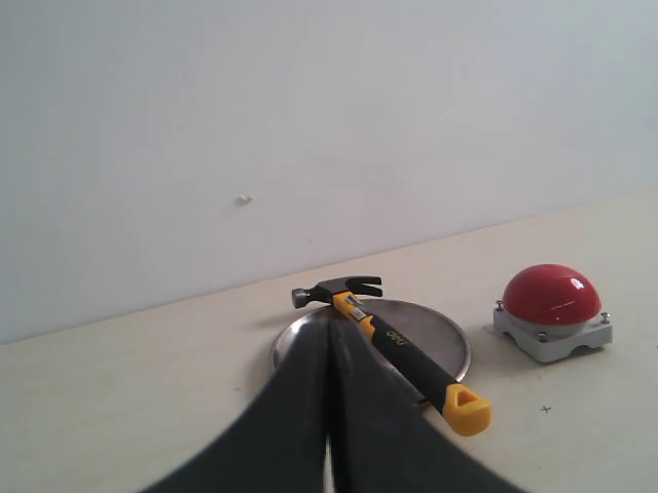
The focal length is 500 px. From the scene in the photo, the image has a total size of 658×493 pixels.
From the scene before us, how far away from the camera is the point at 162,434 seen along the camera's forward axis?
1.459 feet

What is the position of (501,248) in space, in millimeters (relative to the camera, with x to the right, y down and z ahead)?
(258, 36, 752)

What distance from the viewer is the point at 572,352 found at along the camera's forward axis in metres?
0.493

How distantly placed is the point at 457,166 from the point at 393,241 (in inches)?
6.03

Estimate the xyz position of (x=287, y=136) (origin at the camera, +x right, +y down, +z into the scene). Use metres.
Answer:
(-0.053, -0.118, 0.681)

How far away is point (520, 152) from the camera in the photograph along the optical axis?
82.2cm

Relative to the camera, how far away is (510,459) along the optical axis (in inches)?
14.86

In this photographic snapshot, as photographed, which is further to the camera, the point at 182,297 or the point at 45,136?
the point at 182,297

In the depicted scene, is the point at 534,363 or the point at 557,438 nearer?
the point at 557,438

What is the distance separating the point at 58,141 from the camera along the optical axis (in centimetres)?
58.8

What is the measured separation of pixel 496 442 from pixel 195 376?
0.294 m

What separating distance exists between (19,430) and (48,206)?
0.836 ft

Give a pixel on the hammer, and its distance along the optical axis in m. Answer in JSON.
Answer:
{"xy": [396, 342], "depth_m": 0.418}

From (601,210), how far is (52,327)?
0.849 metres

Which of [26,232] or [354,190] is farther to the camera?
[354,190]

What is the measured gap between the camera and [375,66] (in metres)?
0.692

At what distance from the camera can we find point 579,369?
1.537ft

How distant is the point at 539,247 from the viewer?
2.432 feet
